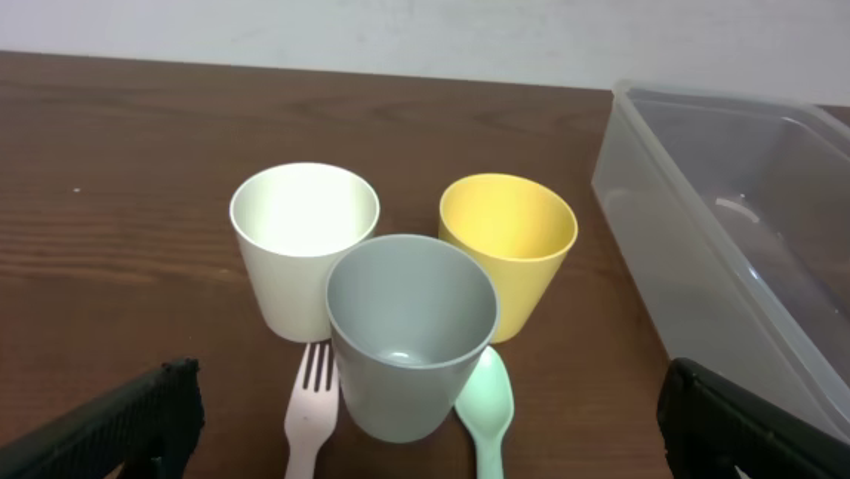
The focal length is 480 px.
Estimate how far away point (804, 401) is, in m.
0.194
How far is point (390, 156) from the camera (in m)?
0.453
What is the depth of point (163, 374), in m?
0.086
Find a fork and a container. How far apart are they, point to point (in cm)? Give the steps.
Fork: at (313, 401), depth ~ 25.1 cm
Container: at (741, 183), depth ~ 44.9 cm
Difference in the image plane ~ 37.8 cm
Depth difference = 44.9 - 25.1 = 19.8 cm
Straight-line distance = sqrt(difference in the image plane**2 + depth difference**2) = sqrt(37.8**2 + 19.8**2) = 42.7 cm
